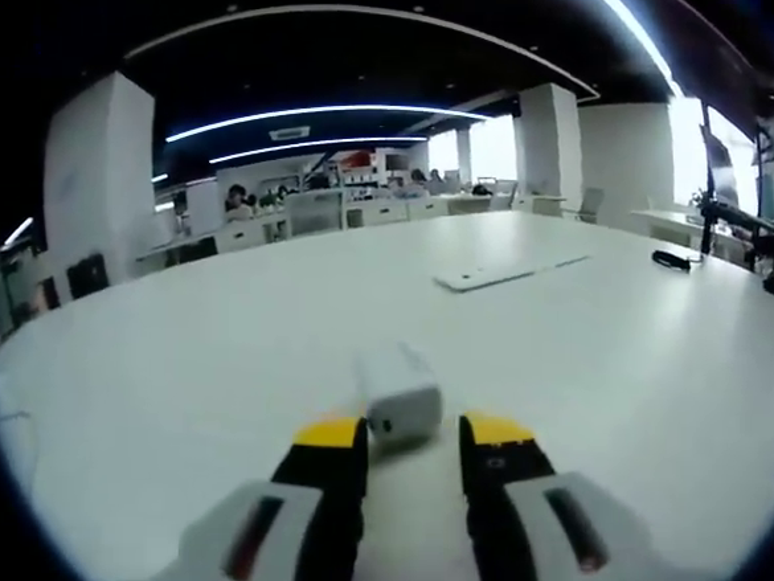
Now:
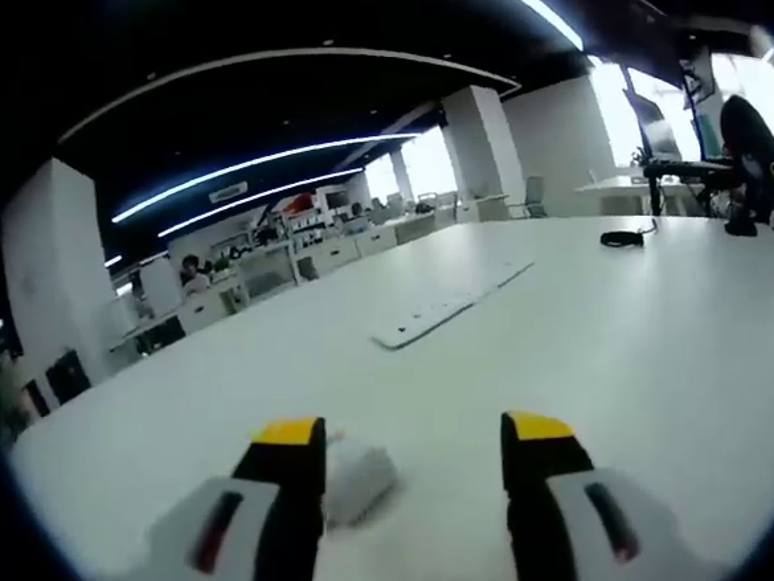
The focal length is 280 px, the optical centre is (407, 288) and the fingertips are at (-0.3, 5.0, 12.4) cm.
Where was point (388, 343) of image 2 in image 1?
[452, 285]
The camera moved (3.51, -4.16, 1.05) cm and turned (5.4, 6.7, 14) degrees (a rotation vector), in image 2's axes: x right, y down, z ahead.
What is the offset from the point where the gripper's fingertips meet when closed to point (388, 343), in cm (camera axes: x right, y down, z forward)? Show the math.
In image 1: (452, 285)
Lens distortion: small
Without the rotation = (452, 285) rotated by (-5.4, -6.7, -14) degrees = (420, 304)
Shift in y = 304 - 343 = -39 px
Pixels from centre = 304 - 288 = 16 px
Depth = (focal length * move down - pixels from centre * move ahead) / shift = (280 * (-4.16) - 16 * 1.05) / (-39) = (-1164.8 - 16.8) / (-39) = -1181.6 / (-39) = 30.3 cm
Right of the camera ~ -2.1 cm
Down from the camera ~ 6.1 cm
From the fingertips = (right, down, depth) - fingertips = (-2.1, 6.1, 30.3) - (-0.3, 5.0, 12.4) = (-1.8, 1.1, 17.9) cm
Between the fingers? no
